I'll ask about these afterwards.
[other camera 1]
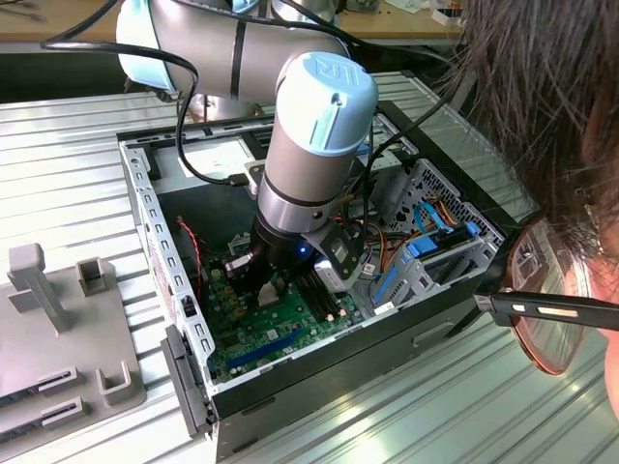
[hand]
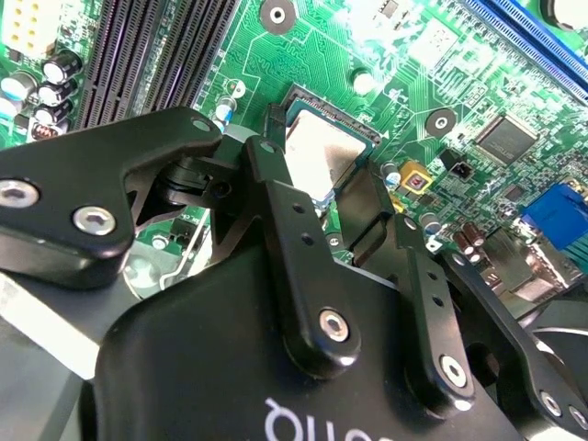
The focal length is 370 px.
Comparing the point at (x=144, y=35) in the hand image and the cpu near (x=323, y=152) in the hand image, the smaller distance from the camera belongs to the point at (x=144, y=35) in the hand image.
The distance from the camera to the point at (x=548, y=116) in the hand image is 143 mm.
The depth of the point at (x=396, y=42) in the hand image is 126 mm.
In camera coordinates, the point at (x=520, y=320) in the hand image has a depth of 144 mm.
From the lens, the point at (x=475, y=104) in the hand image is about 140 mm away.
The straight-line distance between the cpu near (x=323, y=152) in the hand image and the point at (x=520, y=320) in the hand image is 104 mm.
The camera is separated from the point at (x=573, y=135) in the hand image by 149 mm.
